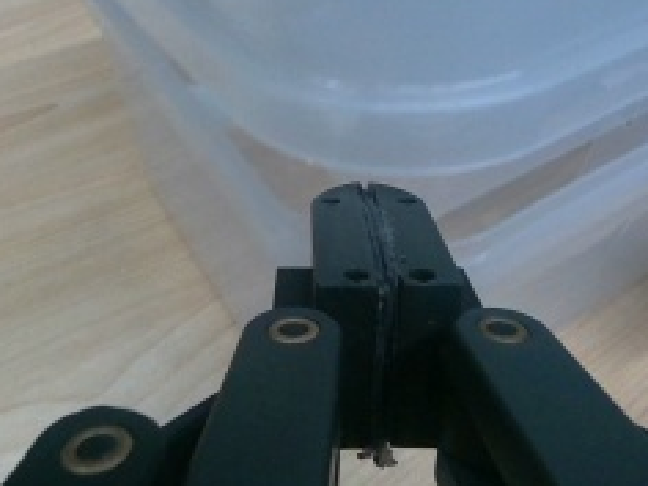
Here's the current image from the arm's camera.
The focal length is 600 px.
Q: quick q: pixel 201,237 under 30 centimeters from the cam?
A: Yes.
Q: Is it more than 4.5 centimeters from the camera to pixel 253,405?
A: Yes.
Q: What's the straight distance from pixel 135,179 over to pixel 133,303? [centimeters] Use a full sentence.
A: In the real scene, pixel 135,179 and pixel 133,303 are separated by 6.6 centimeters, point to point.
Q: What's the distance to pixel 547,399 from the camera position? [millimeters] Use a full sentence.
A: Seen from the camera, pixel 547,399 lies at a depth of 63 millimeters.
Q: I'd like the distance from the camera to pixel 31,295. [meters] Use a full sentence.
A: The distance between the lens and pixel 31,295 is 0.223 meters.
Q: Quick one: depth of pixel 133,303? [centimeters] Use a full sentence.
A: From the lens, pixel 133,303 is about 22.3 centimeters away.
